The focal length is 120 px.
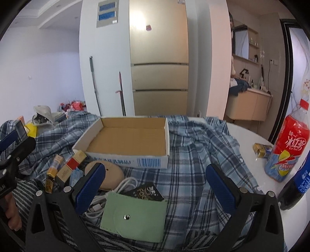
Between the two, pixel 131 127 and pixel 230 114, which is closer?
pixel 131 127

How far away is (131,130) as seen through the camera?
1.295 feet

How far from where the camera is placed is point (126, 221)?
0.13 meters

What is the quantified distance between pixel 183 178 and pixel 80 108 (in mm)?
3102

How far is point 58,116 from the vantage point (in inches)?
18.12

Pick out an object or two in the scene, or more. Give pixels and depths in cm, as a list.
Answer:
- green pouch [135, 217]: 13.9 cm
- cardboard box [131, 139]: 35.2 cm

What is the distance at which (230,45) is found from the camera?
80.7 centimetres

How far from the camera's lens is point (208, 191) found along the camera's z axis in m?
0.18

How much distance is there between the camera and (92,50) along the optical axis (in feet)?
4.11

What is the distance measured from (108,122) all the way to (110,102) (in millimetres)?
1398

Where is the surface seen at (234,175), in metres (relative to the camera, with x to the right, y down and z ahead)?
(0.165, 0.095, 0.193)

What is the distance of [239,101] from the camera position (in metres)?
1.09

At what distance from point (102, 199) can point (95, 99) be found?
1785mm

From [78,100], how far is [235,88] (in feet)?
11.96

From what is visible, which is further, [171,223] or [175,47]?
[175,47]

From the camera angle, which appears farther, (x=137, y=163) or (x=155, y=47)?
(x=155, y=47)

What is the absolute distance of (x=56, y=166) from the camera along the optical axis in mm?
180

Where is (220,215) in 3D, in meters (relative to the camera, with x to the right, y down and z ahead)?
(0.111, 0.146, 0.138)
